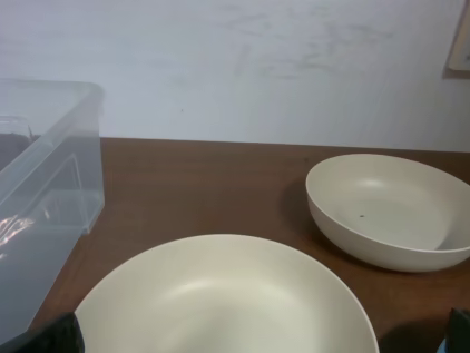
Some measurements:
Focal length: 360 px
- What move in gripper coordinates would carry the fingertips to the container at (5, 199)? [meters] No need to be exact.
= left by 0.16, then down by 0.02, then forward by 0.13
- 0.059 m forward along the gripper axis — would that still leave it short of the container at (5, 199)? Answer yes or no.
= Yes
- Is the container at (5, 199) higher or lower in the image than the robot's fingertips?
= Higher
